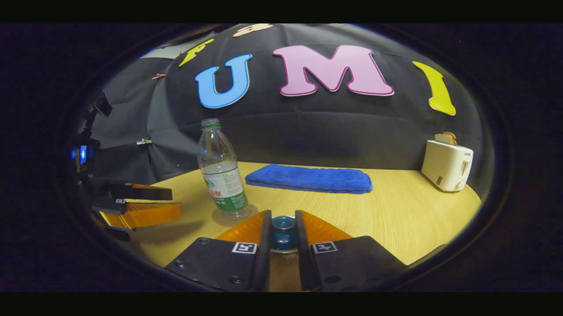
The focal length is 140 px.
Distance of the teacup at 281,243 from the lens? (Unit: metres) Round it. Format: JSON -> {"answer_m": 0.11}
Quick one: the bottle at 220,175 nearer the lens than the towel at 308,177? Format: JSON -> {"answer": true}
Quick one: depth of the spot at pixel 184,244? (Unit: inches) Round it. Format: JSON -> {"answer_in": 6}
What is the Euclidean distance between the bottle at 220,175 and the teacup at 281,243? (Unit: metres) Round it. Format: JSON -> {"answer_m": 0.15}
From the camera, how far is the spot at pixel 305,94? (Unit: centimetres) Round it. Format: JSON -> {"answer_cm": 44}
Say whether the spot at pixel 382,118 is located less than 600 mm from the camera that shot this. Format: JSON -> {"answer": true}
